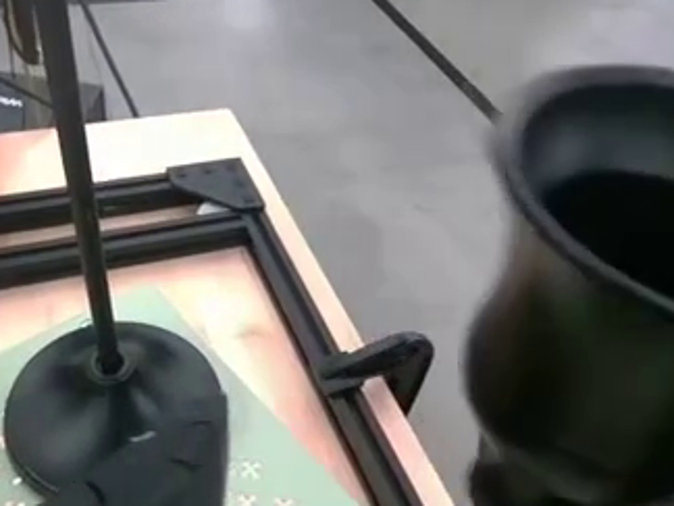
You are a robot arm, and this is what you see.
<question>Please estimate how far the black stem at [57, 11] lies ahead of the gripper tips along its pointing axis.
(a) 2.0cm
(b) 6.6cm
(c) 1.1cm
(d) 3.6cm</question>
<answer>(d)</answer>
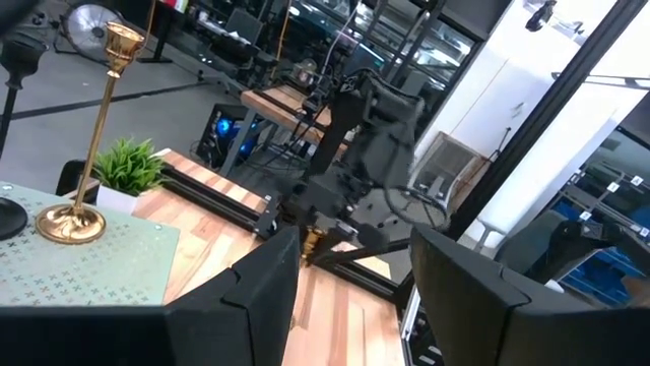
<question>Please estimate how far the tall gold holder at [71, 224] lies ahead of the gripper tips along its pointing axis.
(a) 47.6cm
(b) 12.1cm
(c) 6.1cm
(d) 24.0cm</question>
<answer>(d)</answer>
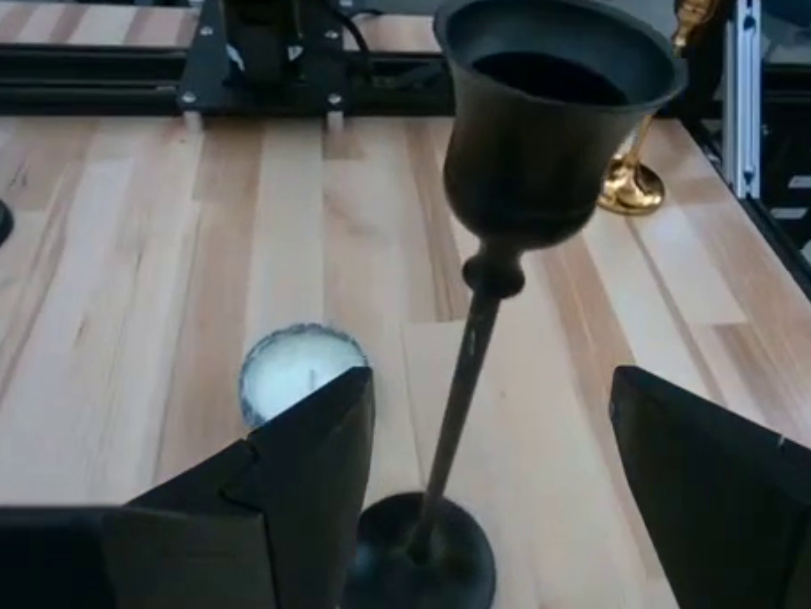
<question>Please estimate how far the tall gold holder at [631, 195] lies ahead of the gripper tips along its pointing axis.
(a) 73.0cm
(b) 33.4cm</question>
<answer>(b)</answer>
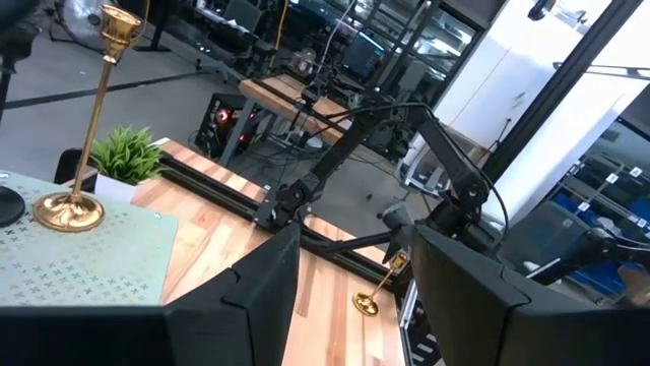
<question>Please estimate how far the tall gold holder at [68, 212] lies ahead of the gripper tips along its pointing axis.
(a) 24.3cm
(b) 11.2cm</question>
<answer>(a)</answer>
